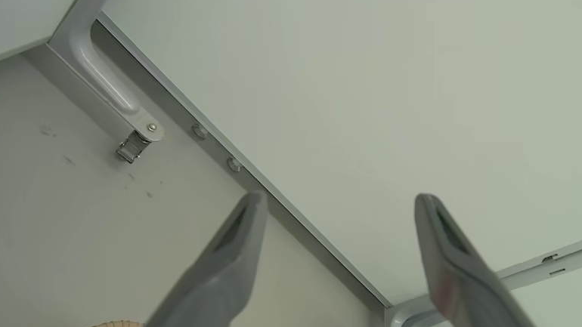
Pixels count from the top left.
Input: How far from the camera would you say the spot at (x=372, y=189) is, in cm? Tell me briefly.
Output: The spot at (x=372, y=189) lies at roughly 75.1 cm from the camera.
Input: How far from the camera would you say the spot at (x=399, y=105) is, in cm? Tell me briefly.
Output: The spot at (x=399, y=105) lies at roughly 64.2 cm from the camera.
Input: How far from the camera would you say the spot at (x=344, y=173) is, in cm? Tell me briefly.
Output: The spot at (x=344, y=173) lies at roughly 74.5 cm from the camera.
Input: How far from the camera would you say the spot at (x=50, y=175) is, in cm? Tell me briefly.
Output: The spot at (x=50, y=175) lies at roughly 55.3 cm from the camera.
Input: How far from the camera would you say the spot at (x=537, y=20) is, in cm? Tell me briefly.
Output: The spot at (x=537, y=20) lies at roughly 51.6 cm from the camera.
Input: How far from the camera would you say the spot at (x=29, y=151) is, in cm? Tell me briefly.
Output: The spot at (x=29, y=151) lies at roughly 54.8 cm from the camera.
